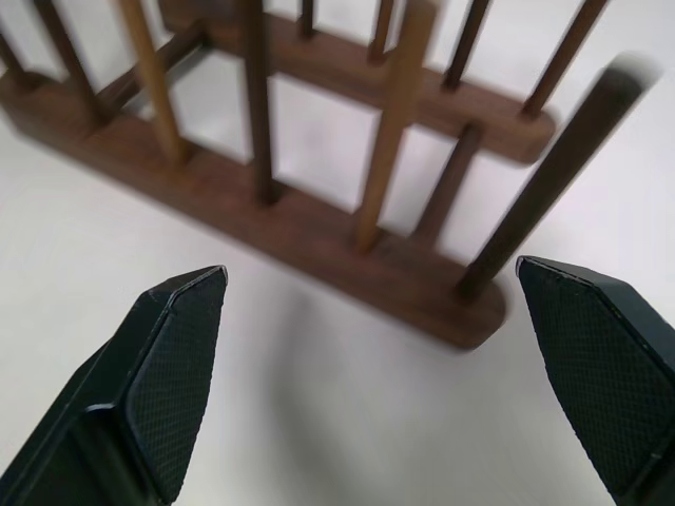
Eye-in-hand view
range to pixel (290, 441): 121mm.
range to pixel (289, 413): 125mm.
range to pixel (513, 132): 192mm.
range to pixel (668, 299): 153mm.
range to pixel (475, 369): 136mm.
